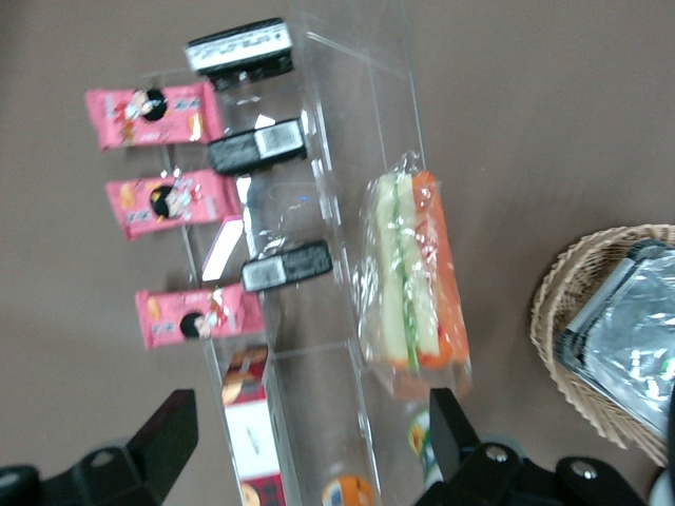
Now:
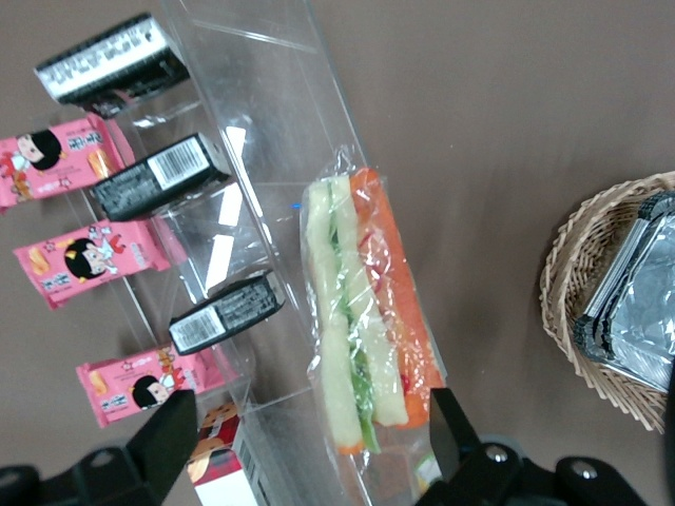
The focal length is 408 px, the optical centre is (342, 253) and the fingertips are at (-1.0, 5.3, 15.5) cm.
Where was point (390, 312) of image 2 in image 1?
[435, 281]
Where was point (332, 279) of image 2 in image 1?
[393, 249]
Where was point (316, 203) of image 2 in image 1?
[386, 191]
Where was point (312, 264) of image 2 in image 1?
[378, 235]
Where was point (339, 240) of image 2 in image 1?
[400, 222]
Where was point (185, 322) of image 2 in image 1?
[256, 265]
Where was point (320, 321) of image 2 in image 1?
[381, 276]
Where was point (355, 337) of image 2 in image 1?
[408, 292]
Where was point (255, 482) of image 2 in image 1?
[272, 415]
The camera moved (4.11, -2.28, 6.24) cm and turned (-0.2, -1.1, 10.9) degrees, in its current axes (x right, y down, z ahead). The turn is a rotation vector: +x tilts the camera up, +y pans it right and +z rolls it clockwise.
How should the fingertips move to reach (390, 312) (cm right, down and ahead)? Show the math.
Same point in image 1: (435, 281)
Lens distortion: small
Corrected for the turn = (435, 281) rotated by (0.2, 1.1, -10.9) degrees = (447, 261)
Disparity in x = 447 - 390 = 57 px
Pixels from centre = 447 - 342 = 105 px
Depth = (focal length · move right - pixels from centre · move ahead) / disparity = (408 · 4.11 - 105 · 6.24) / 57 = (1676.88 - 655.2) / 57 = 1021.68 / 57 = 17.9 cm
Right of the camera = (x - centre x) · depth / focal length = (390 - 342) · 17.9 / 408 = 2.1 cm
Down from the camera = (y - centre y) · depth / focal length = (312 - 253) · 17.9 / 408 = 2.6 cm
Offset = (right, down, depth) - fingertips = (2.1, 2.6, 17.9) - (-1.0, 5.3, 15.5) = (3.1, -2.7, 2.4) cm
Between the fingers? no
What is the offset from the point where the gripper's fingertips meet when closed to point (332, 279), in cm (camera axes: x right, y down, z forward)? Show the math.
Same point in image 1: (393, 249)
Lens distortion: small
Corrected for the turn = (393, 249) rotated by (0.2, 1.1, -10.9) degrees = (399, 237)
Disparity in x = 399 - 332 = 67 px
Pixels from centre = 399 - 342 = 57 px
Depth = (focal length · move right - pixels from centre · move ahead) / disparity = (408 · 4.11 - 57 · 6.24) / 67 = (1676.88 - 355.68) / 67 = 1321.2 / 67 = 19.7 cm
Right of the camera = (x - centre x) · depth / focal length = (332 - 342) · 19.7 / 408 = -0.5 cm
Down from the camera = (y - centre y) · depth / focal length = (279 - 253) · 19.7 / 408 = 1.3 cm
Offset = (right, down, depth) - fingertips = (-0.5, 1.3, 19.7) - (-1.0, 5.3, 15.5) = (0.5, -4.0, 4.2) cm
Between the fingers? no
